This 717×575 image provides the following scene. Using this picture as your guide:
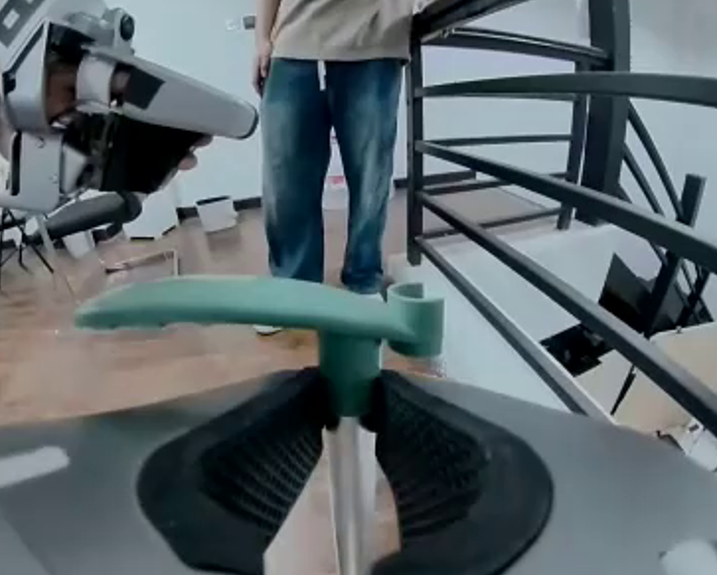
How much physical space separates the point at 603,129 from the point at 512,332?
1.171 m

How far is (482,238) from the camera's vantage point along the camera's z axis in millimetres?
671

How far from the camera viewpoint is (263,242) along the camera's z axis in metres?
1.731

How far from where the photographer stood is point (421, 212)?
1021mm

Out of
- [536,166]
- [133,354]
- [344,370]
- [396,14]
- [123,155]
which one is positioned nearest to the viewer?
[344,370]

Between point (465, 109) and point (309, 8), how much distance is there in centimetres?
193.8

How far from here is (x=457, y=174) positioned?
2420 millimetres

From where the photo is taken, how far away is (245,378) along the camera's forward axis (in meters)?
0.892

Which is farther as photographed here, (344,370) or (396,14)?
(396,14)

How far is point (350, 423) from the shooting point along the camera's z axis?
114mm

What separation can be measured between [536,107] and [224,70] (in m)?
2.621

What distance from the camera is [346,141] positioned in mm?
758

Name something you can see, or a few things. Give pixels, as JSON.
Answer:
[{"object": "handle", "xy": [255, 305]}]

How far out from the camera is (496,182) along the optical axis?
107.1cm

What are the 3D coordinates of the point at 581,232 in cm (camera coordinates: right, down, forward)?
(109.8, -23.1, 125.8)

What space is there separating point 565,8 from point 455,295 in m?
2.933

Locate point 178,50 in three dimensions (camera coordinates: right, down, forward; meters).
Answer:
(-1.245, -1.559, 1.435)

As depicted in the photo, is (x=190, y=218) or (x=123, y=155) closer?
(x=123, y=155)
